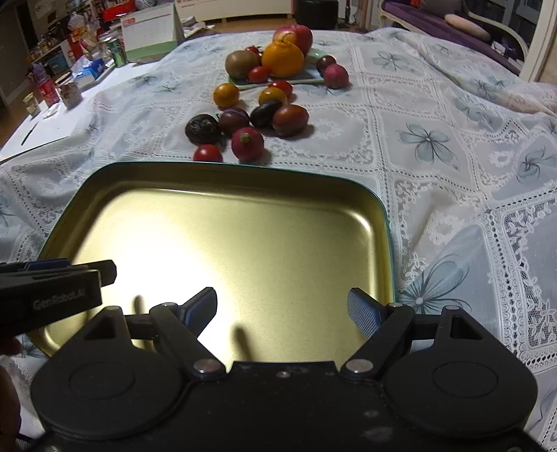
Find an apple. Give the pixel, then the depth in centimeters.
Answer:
[300,34], 36.5 centimeters

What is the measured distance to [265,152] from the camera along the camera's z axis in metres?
0.279

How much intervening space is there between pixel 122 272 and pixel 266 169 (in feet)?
0.542

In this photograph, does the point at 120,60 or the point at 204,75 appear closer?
the point at 204,75

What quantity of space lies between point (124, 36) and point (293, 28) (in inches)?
33.41

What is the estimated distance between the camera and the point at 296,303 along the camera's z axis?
0.626 ft

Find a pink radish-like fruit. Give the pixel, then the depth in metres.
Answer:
(247, 144), 0.251 metres

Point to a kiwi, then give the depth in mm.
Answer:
[242,63], 363 mm

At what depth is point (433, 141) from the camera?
10.93 inches

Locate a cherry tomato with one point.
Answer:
[208,153]

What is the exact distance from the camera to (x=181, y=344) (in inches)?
2.50

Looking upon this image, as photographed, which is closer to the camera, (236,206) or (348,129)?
(236,206)

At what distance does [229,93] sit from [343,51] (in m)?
0.283

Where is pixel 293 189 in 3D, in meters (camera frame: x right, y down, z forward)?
(0.008, -0.037, 0.240)

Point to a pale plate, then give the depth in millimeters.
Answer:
(309, 78), 390 millimeters

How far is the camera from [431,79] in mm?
356

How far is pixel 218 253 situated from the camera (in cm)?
21.5

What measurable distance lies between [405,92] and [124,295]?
0.466 metres

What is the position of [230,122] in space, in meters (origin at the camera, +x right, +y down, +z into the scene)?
(-0.066, -0.129, 0.290)

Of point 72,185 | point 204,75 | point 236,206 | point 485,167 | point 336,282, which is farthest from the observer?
point 204,75

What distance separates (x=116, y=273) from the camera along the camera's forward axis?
16.5 cm

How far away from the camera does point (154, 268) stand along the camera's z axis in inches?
8.11

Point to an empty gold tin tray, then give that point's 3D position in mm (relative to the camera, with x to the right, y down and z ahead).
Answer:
(226, 174), at (-56, -52, 238)
